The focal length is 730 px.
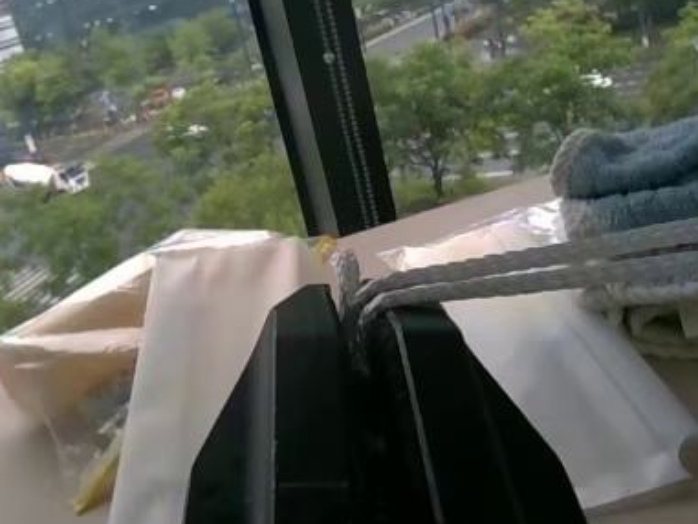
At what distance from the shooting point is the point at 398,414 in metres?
0.07

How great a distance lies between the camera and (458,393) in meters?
0.07

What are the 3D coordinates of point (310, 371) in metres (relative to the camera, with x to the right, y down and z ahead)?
(-0.004, 0.011, 0.074)

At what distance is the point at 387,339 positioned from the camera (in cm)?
7.9

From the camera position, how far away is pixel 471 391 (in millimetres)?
68

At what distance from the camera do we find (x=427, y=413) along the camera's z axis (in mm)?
68

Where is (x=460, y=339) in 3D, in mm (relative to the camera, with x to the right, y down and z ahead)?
(11, 8, 77)

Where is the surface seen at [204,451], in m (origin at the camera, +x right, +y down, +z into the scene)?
(-0.015, 0.019, 0.073)

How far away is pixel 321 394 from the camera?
0.229 feet

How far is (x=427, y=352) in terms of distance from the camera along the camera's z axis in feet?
0.24

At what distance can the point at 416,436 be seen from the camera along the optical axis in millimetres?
67

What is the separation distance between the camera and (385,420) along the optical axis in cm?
7.0
